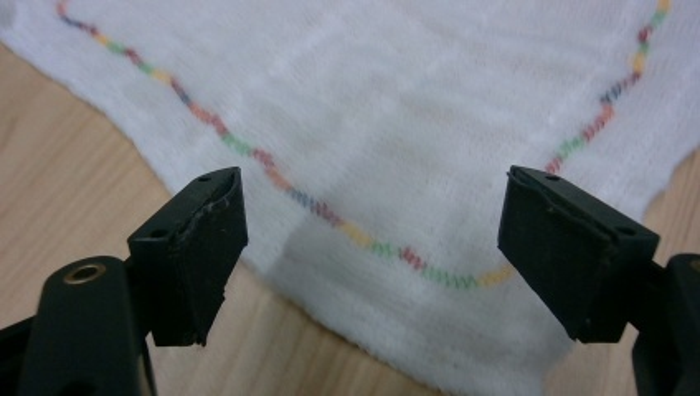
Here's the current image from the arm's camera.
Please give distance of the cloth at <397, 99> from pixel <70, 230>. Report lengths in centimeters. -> I get 13.3 cm.
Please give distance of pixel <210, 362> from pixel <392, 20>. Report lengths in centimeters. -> I get 15.3 cm.
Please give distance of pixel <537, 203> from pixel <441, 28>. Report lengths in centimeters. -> I get 10.6 cm.
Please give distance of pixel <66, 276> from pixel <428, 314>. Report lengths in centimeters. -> I get 9.3 cm.
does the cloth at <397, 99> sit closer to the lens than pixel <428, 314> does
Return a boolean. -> false
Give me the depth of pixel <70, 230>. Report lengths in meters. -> Its depth is about 0.131 m.
